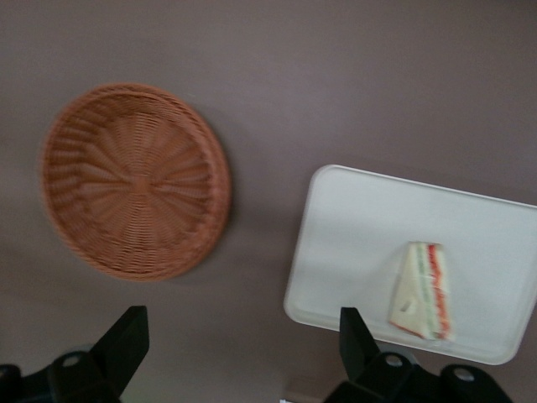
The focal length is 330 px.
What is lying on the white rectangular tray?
A wedge-shaped sandwich
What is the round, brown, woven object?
A wicker basket
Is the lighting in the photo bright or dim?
Dim
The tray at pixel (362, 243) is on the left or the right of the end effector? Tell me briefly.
The tray at pixel (362, 243) lies to the gripper's right.
